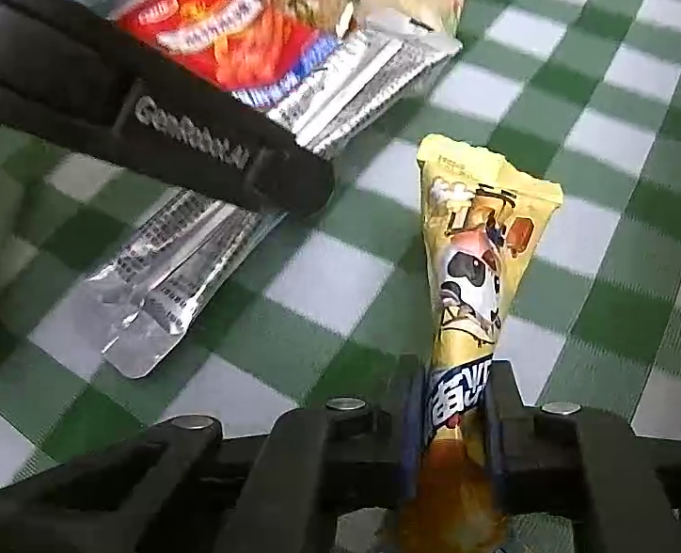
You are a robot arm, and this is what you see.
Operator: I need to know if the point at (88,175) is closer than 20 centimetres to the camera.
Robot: Nope
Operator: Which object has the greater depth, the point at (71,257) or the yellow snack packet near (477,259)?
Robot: The point at (71,257)
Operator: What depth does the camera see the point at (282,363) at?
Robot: 22.3 centimetres
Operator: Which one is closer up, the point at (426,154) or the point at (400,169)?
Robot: The point at (426,154)
